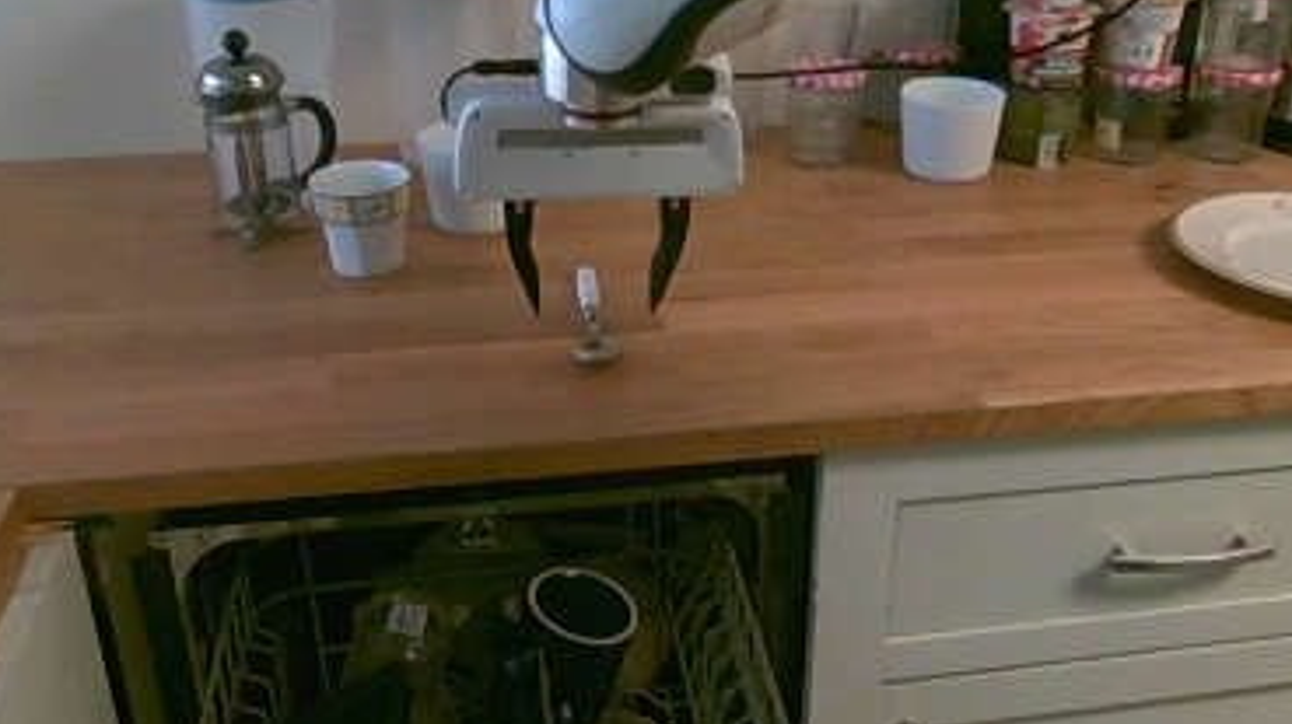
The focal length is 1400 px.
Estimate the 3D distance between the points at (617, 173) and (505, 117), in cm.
8.7
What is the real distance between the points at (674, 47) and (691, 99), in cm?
16.9
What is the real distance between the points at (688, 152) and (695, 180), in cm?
2.2
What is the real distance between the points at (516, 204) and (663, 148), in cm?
11.0
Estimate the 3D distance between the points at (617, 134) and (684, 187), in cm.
6.1
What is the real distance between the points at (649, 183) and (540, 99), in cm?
9.7
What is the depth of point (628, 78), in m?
0.778
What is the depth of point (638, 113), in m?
0.945
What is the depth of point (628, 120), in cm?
93.8
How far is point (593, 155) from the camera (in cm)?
95.7
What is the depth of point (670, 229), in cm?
99.9
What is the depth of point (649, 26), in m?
0.754
